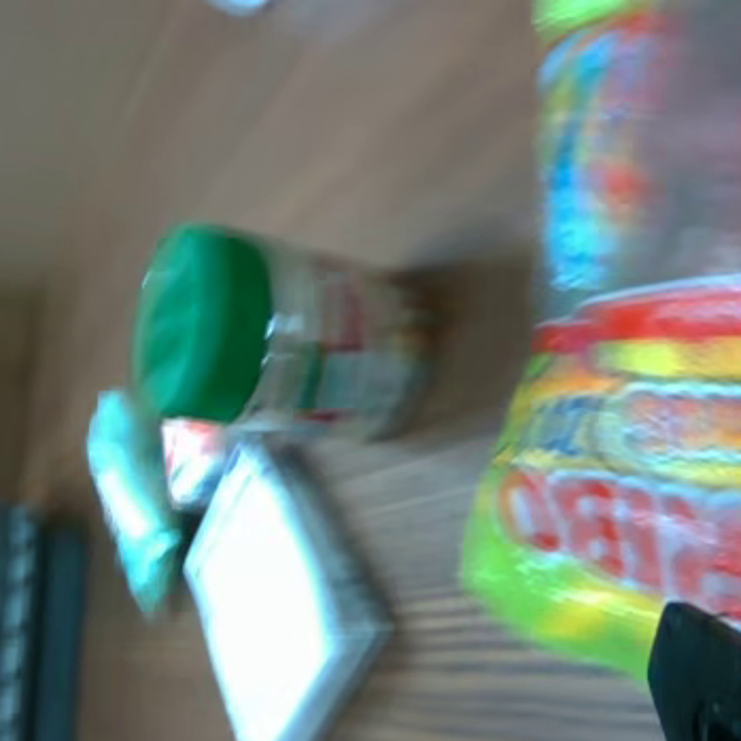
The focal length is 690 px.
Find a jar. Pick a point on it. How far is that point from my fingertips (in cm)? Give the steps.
Where the fingertips would meet: pixel (319, 632), depth ~ 9.5 cm
Jar: pixel (277, 336), depth ~ 20.5 cm
Ahead = object depth - fingertip depth = 20.5 - 9.5 = 11.0 cm
Right of the fingertips ~ -1.3 cm
Down from the fingertips ~ -4.8 cm
Total distance = sqrt(ahead**2 + right**2 + down**2) = sqrt(11.0**2 + (-1.3)**2 + (-4.8)**2) = 12.1 cm
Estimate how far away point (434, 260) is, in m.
0.25
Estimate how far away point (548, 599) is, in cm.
17.1
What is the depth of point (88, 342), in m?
0.70
